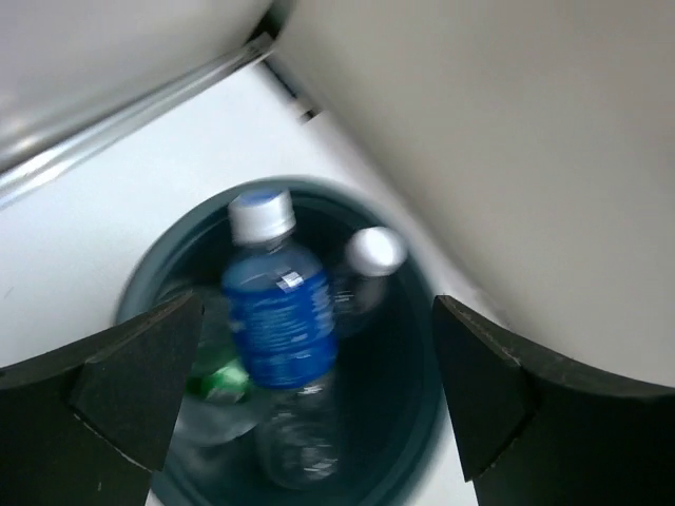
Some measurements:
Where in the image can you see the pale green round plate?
pale green round plate not found
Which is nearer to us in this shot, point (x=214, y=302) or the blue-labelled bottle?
the blue-labelled bottle
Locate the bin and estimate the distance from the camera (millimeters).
(x=422, y=422), 303 millimetres
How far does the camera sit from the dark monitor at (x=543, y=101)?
dark monitor not visible
